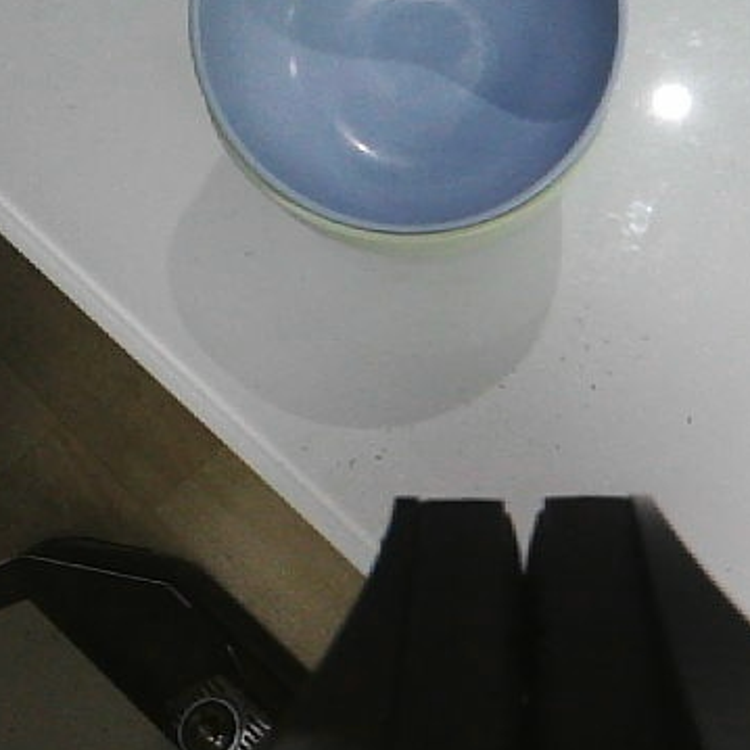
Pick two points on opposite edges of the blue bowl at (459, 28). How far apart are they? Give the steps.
Real size ≈ 13.2 cm
Edge pixels: (191, 28), (619, 28)
Apparent size = 619 − 191 = 428 px
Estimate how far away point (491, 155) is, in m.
0.362
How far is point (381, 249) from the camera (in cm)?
32.7
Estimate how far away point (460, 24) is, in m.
0.374
